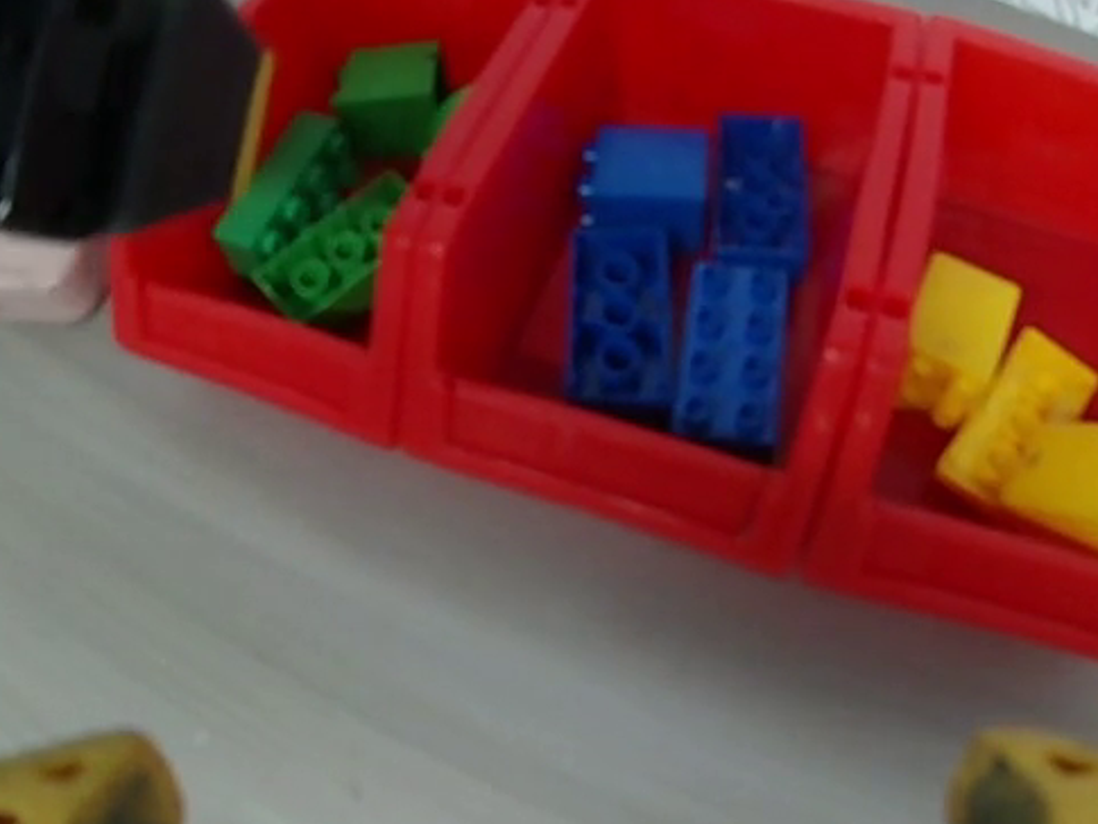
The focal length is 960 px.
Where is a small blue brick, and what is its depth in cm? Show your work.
Pixel: (736, 336)
Edge pixels: (685, 349), (784, 363)
Size in pixels = √((784 − 685)² + (363 − 349)²) = 100 px
Actual size ≈ 3.1 cm
Depth = focal length × actual size ÷ size in pixels = 960 × 3.1 ÷ 100 = 29.8 cm
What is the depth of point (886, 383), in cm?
22.0
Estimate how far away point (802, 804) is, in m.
0.24
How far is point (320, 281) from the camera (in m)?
0.33
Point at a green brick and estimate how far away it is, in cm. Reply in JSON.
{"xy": [309, 173], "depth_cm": 33.9}
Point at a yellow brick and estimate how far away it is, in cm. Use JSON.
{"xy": [963, 320], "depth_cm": 27.5}
